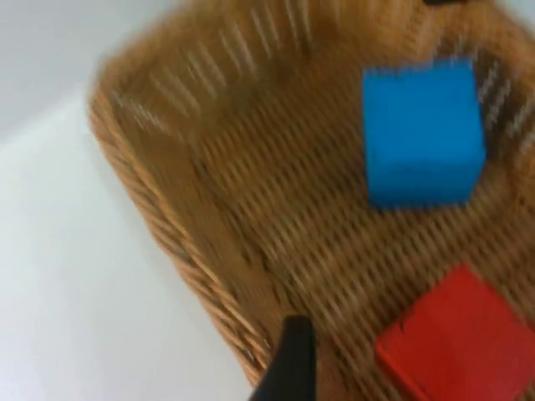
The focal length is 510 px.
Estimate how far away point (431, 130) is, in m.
0.233
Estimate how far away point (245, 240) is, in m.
0.287
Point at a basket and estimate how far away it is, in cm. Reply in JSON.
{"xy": [227, 117], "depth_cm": 31.9}
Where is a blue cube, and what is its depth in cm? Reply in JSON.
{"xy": [424, 137], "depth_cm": 23.3}
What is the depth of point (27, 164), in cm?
35.6
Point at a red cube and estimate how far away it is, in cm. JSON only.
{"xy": [460, 347], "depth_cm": 20.4}
